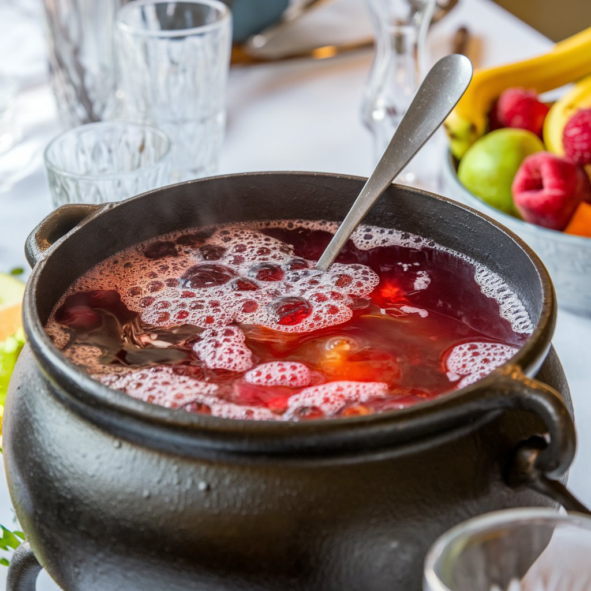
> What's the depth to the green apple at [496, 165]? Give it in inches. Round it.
I'd say 33 inches.
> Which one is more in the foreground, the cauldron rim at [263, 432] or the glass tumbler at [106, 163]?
The nearer one is the cauldron rim.
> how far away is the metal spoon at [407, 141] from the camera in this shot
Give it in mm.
Roughly 669 millimetres from the viewpoint.
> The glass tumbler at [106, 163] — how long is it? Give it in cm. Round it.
Maybe 9 centimetres.
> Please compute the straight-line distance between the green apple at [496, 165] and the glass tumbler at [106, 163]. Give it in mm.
271 millimetres or so.
